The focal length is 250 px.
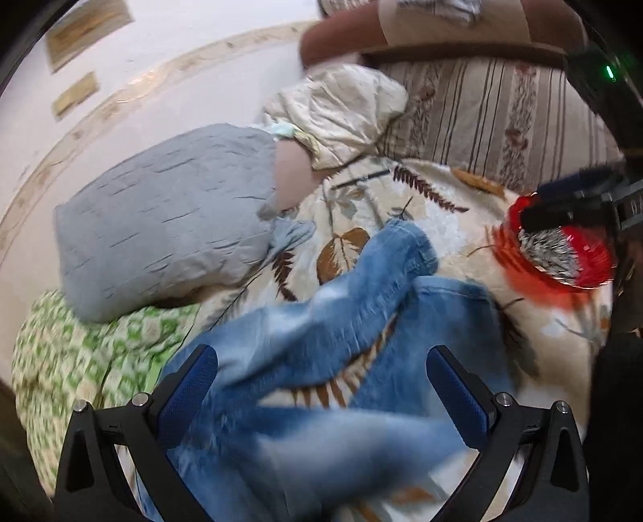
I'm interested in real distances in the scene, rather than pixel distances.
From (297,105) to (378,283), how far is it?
60.3cm

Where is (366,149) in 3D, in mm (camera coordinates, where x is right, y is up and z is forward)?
(133, 365, 641)

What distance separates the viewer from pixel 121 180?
382 millimetres

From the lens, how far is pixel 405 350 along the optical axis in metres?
0.233

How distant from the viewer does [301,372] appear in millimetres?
260

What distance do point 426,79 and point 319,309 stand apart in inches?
25.28

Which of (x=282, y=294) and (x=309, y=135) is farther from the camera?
(x=309, y=135)

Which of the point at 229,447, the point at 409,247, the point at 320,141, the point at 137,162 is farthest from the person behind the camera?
the point at 320,141

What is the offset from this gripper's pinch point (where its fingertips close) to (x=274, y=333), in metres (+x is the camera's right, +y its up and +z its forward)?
(-0.051, -0.029, 0.138)

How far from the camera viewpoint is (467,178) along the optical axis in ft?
1.273

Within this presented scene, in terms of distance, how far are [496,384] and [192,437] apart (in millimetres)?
348

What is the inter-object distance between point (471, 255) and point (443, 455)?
289mm

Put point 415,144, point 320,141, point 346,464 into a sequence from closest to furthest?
point 346,464
point 415,144
point 320,141

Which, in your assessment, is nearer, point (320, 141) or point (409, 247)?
point (409, 247)

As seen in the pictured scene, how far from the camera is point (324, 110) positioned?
57.9 cm

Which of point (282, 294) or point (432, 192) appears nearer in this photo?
point (282, 294)

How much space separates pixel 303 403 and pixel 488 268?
12.22 inches

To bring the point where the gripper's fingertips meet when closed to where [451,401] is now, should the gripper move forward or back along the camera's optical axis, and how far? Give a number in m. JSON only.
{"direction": "back", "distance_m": 0.050}

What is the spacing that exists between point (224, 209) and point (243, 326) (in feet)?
0.750

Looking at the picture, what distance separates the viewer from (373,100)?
1.752ft

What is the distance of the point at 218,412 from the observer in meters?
0.255

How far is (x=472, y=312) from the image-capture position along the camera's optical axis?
0.224 m

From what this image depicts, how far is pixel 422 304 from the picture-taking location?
9.42 inches

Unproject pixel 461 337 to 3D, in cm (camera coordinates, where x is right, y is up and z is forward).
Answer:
(14.0, -6.1, 21.2)

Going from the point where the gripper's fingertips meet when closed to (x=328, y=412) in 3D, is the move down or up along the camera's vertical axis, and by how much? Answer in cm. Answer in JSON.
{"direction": "down", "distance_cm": 10.1}

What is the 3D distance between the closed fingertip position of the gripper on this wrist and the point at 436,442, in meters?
0.128

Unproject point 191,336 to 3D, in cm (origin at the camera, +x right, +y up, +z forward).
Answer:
(-24.1, -11.2, 40.8)
